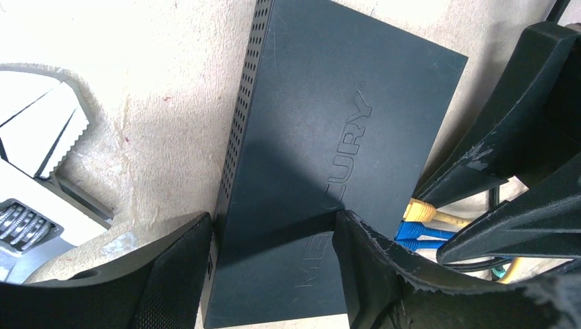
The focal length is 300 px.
deeper object, the spot at <177, 117> vs the spot at <48, 129>: spot at <177, 117>
deeper object, the spot at <303, 216> vs the spot at <101, 295>: spot at <303, 216>
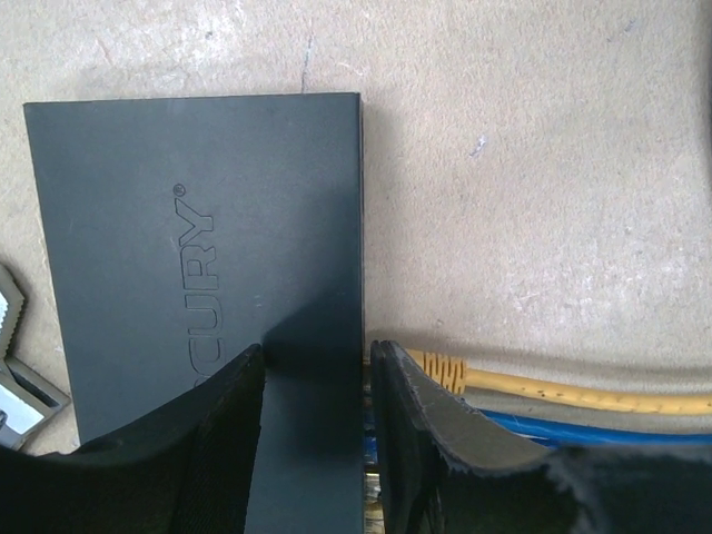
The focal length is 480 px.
deeper object, the spot at <87, 228> vs the spot at <11, 299>: spot at <11, 299>
deeper object, the spot at <354, 160> vs the spot at <244, 47>: spot at <244, 47>
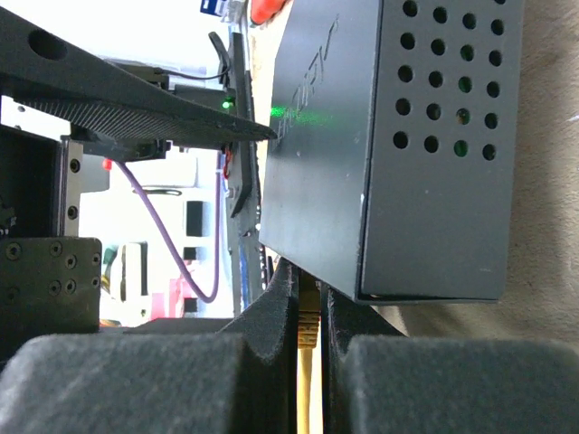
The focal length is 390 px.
deeper object, the spot at <353, 19> vs the spot at <289, 151>: spot at <289, 151>
deeper object, the spot at <89, 323> vs the spot at <342, 226>: spot at <89, 323>
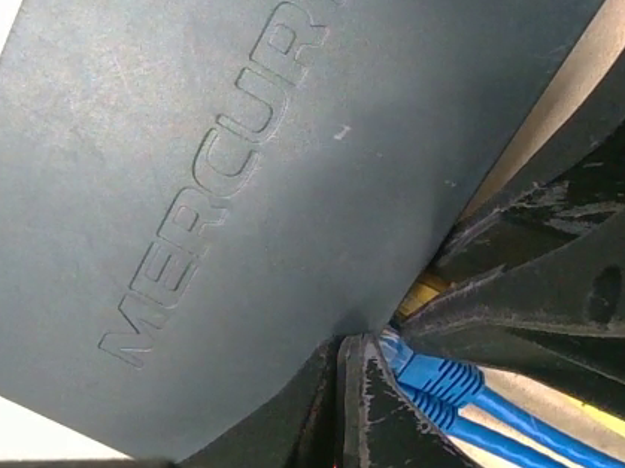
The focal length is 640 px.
deeper object, the spot at <49, 388> vs the spot at <413, 94>: spot at <49, 388>
